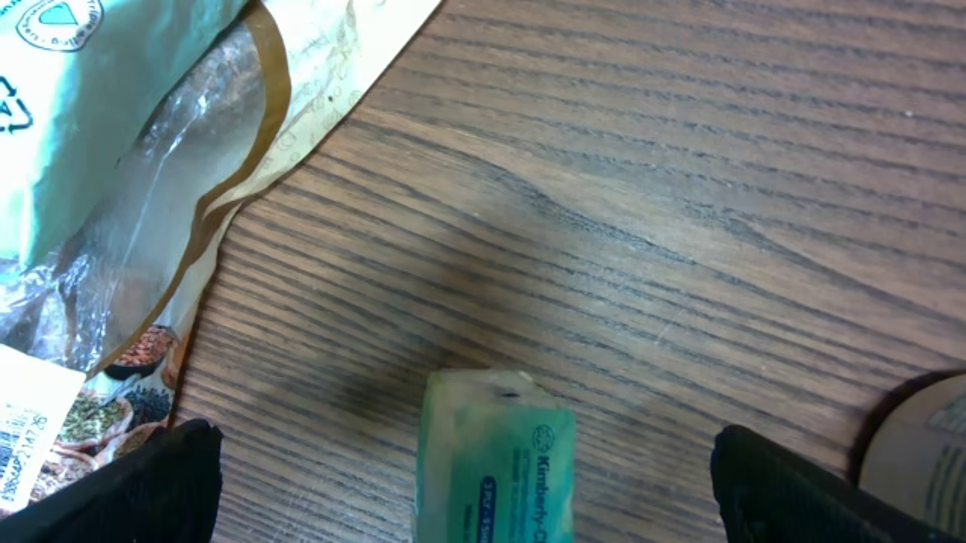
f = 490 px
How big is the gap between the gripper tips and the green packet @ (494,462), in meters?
About 0.017 m from the green packet @ (494,462).
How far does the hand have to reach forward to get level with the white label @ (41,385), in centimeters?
Something like 1.2 cm.
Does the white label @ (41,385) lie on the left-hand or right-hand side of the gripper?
That's left.
